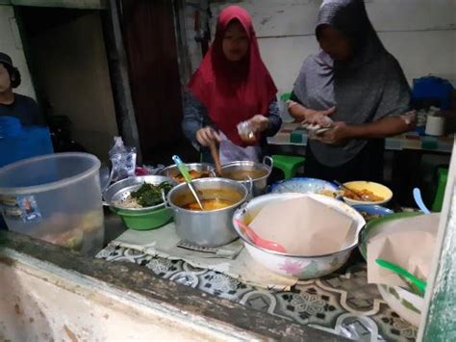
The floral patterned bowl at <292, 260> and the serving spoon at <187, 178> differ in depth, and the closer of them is the floral patterned bowl.
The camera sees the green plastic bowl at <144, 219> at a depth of 5.4 feet.
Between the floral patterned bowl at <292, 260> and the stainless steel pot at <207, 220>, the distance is 1.0 feet.
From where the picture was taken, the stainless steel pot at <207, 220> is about 4.9 feet away.
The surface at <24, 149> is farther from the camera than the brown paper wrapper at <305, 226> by 0.9 feet.
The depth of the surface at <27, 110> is 7.5 feet.
